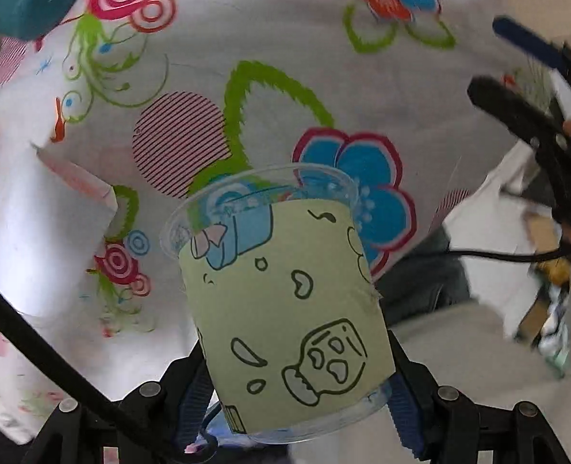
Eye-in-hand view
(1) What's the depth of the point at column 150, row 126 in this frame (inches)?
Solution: The point at column 150, row 126 sits about 5.9 inches away.
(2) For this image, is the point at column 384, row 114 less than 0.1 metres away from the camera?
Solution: No.
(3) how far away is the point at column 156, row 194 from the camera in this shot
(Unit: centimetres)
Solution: 16.1 centimetres.
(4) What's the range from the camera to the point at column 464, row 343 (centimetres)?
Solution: Somewhere near 27.5 centimetres.
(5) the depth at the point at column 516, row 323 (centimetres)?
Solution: I'd estimate 124.3 centimetres.
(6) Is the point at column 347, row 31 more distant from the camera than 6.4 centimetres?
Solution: Yes.
